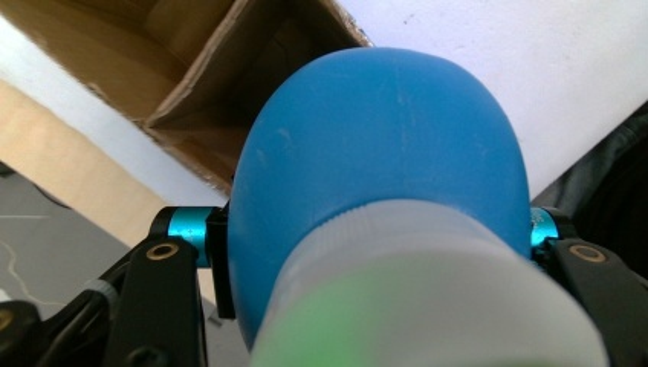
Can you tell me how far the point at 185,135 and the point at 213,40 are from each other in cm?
5.4

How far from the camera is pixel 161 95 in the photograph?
186mm

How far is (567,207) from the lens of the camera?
46.2 centimetres

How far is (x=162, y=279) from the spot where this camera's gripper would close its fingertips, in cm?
6.1

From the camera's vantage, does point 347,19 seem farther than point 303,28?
No

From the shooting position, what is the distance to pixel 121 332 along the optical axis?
0.208 feet

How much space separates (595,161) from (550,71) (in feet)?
0.733

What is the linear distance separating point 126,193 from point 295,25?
22.9 centimetres

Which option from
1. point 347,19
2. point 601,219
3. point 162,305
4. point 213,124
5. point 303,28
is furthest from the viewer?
point 601,219

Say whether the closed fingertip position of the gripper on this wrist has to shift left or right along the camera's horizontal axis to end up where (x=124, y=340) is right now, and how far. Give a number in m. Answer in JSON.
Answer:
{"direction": "left", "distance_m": 0.047}

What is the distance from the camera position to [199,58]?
0.448 ft

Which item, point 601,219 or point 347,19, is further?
point 601,219

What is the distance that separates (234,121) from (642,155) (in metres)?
0.503

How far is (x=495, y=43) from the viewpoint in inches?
11.67

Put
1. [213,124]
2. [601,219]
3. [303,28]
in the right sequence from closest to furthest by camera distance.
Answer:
[213,124]
[303,28]
[601,219]

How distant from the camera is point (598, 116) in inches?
12.49

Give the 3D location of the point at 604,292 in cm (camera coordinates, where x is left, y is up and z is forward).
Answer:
(-6.2, -2.4, 7.3)

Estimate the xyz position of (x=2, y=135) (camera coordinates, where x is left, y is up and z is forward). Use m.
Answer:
(0.299, 0.045, 0.306)

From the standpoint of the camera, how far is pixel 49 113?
11.89 inches

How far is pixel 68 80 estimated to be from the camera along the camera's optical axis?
294 mm

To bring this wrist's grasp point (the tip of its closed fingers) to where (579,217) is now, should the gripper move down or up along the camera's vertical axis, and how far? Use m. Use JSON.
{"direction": "down", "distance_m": 0.041}

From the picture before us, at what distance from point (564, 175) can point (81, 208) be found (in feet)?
1.929

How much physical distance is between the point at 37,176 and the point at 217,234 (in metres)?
0.328

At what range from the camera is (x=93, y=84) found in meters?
0.140

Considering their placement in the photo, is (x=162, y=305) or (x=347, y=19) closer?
(x=162, y=305)

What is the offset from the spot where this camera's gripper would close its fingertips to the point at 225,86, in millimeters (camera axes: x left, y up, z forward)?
(81, 78, 127)

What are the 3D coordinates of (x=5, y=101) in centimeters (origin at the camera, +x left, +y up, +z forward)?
(28.8, 7.4, 29.8)
